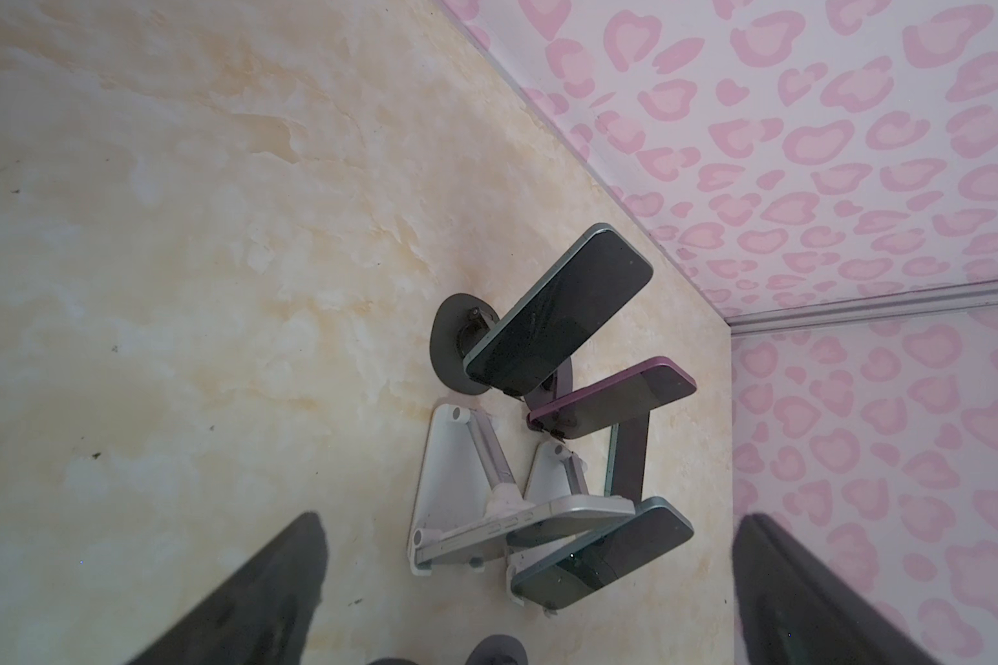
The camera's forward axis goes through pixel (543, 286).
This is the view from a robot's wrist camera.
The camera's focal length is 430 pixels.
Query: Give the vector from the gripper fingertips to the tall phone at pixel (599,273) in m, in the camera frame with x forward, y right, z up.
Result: [0.204, 0.049, 0.062]
